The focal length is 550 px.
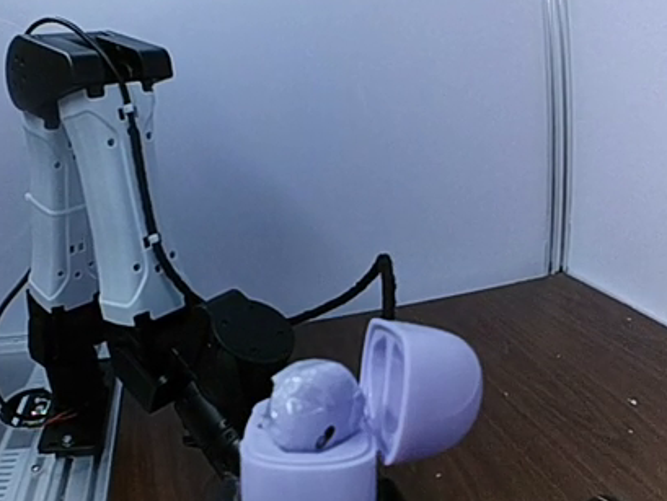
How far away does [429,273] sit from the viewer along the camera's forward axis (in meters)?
0.890

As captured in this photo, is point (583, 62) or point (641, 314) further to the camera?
point (583, 62)

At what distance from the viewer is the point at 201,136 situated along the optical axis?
73.3cm

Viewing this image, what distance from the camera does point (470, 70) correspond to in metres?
0.816

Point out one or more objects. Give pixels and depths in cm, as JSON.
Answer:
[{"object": "lavender charging case", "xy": [302, 500], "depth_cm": 6.9}]

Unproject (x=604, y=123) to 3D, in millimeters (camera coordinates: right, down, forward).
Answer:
(427, -192, 782)

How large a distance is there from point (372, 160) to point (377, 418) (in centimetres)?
74.8

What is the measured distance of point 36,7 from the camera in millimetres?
618

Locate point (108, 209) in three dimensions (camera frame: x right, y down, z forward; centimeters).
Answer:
(-16.3, -2.8, 37.8)

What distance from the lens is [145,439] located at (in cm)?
52.1

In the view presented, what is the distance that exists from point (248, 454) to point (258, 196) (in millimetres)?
719

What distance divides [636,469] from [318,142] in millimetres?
583

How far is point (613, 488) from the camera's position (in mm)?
407

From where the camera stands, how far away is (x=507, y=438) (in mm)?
497

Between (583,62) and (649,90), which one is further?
(583,62)

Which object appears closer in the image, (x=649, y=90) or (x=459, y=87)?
(x=649, y=90)

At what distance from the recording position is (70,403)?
54.1 centimetres

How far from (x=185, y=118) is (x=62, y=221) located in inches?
12.41
